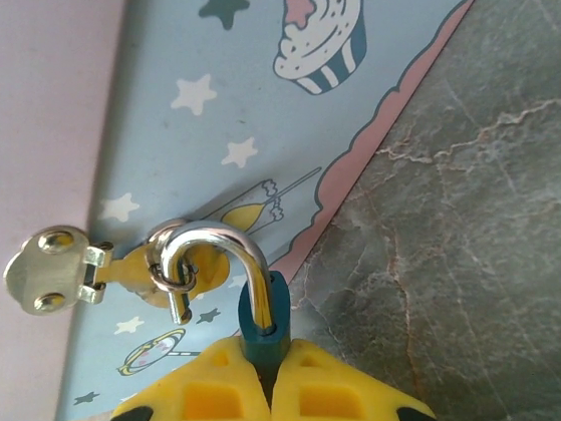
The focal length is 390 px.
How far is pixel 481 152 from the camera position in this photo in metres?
0.072

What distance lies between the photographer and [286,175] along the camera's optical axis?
0.084 m

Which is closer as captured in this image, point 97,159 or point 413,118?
point 97,159

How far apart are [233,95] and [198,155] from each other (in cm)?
1.3

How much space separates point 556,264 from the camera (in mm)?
62

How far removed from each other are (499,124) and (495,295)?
0.099 ft

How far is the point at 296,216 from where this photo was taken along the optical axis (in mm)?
95

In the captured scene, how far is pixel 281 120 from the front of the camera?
0.073 metres

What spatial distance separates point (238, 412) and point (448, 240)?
5.2 cm

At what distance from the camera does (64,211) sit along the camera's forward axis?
2.59 inches

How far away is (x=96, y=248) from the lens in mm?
71

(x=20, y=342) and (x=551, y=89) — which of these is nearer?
(x=551, y=89)

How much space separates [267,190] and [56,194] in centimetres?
4.0

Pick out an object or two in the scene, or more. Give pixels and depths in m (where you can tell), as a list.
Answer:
- padlock (260,315): 0.079 m
- small ring (172,271)
- box (250,109): 0.068 m
- table (471,230): 0.073 m
- hasp (54,270): 0.070 m

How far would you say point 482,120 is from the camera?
7.2 cm

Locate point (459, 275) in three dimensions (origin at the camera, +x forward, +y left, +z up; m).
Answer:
(0.075, -0.034, -0.012)

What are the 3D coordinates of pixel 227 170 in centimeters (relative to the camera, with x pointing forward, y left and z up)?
(7.6, 1.0, 0.8)

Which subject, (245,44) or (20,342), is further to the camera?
(20,342)
